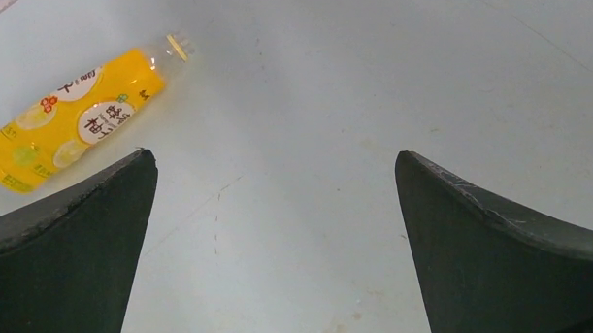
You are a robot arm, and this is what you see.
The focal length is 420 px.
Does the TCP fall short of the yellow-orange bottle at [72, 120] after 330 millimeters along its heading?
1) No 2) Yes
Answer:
1) No
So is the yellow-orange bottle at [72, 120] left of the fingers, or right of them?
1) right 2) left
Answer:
2) left
